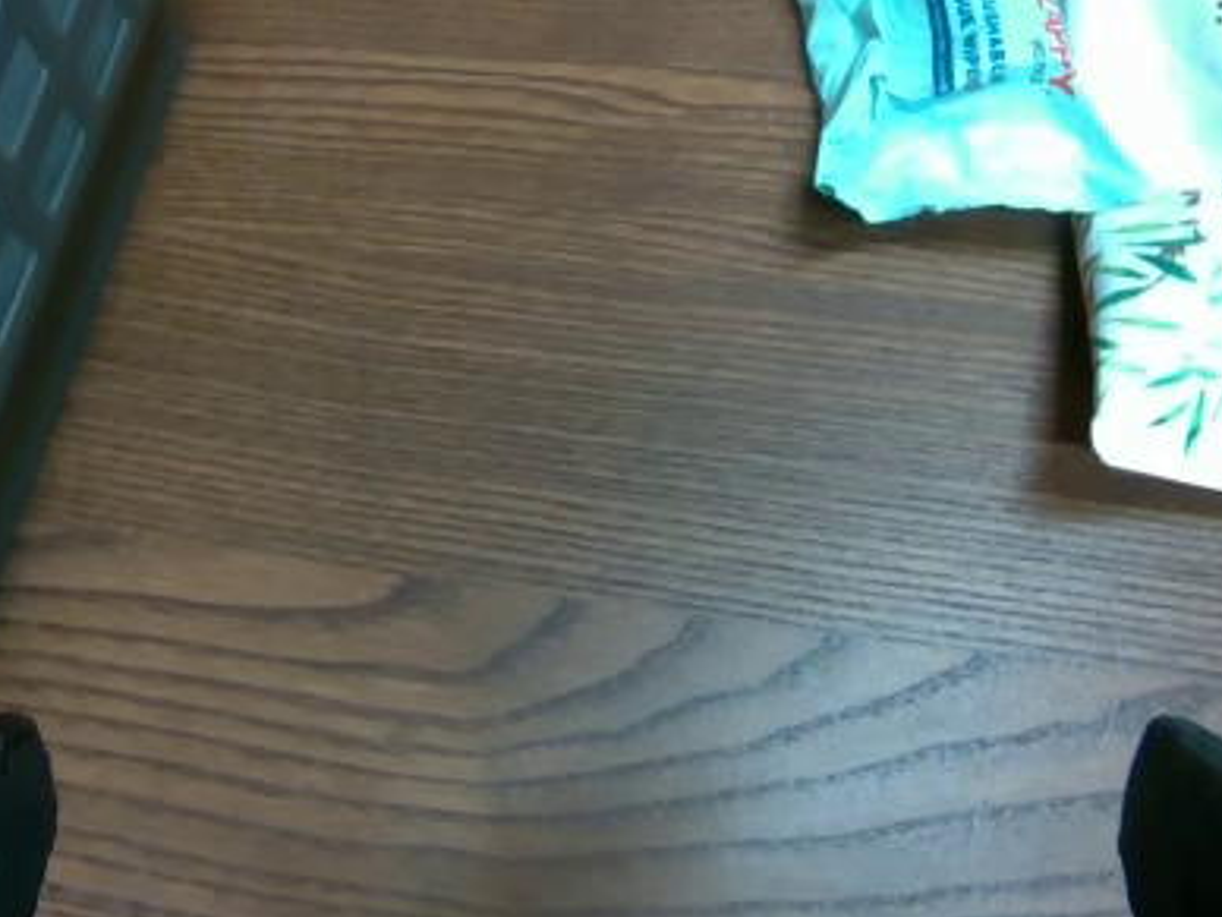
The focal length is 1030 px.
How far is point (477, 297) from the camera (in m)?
0.28
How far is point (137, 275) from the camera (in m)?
0.29
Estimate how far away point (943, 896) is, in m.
0.21
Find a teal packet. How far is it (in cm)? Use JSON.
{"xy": [962, 124], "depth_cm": 25.3}
